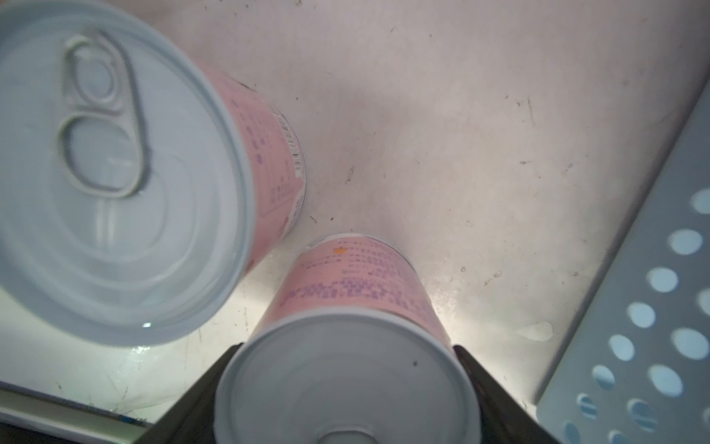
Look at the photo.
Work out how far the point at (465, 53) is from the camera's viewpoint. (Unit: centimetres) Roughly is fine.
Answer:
10 cm
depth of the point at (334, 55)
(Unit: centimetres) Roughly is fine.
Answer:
10 cm
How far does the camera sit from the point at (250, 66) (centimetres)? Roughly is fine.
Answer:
11 cm
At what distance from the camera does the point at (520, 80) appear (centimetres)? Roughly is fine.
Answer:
10 cm
